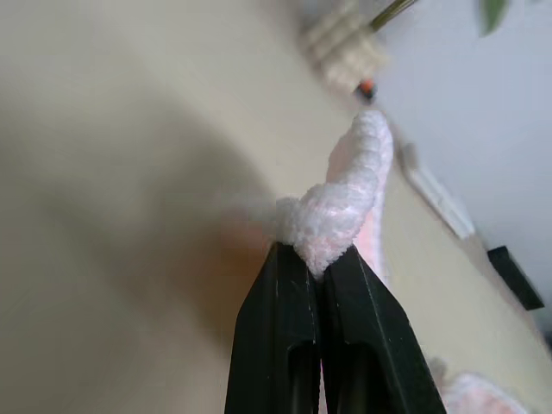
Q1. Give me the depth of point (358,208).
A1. About 7.9 centimeters.

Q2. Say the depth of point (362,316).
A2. About 6.2 centimeters.

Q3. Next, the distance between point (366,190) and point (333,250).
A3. About 2.3 centimeters.

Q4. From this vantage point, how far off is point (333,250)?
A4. About 7.0 centimeters.

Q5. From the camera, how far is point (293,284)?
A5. About 6.5 centimeters.

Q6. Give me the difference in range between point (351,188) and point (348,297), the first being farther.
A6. About 2.0 centimeters.

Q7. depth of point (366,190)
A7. About 8.6 centimeters.

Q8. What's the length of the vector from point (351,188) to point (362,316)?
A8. About 3.4 centimeters.

